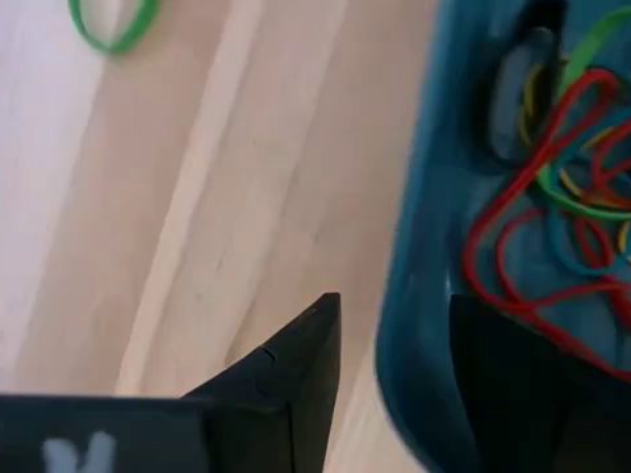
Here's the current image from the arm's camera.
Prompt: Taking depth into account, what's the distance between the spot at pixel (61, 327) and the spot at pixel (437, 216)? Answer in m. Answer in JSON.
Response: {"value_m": 0.162}

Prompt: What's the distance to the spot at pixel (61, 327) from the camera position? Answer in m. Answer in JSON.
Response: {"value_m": 0.186}

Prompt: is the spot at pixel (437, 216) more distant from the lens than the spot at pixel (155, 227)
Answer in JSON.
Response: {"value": false}

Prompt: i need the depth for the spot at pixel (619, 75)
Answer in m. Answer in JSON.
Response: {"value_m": 0.132}

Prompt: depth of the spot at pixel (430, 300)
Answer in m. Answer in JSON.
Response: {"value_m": 0.148}

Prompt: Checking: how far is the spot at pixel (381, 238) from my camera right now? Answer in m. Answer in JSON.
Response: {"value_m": 0.159}

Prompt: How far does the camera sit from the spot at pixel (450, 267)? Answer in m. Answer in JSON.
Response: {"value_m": 0.148}

